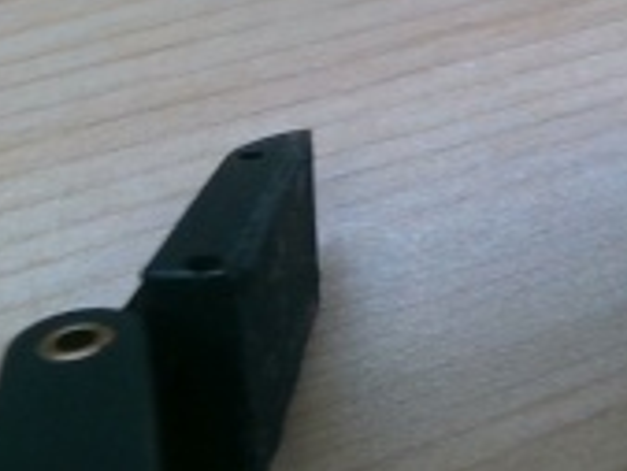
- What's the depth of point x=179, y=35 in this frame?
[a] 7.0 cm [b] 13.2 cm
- [b]
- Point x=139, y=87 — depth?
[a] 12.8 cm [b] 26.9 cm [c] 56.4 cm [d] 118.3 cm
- [a]
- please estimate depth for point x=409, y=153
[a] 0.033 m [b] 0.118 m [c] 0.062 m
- [b]
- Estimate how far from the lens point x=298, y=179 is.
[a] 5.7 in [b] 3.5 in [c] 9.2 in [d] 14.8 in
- [b]
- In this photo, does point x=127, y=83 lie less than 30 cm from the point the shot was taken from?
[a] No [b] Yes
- [b]
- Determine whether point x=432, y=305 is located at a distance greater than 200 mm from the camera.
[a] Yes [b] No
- [b]
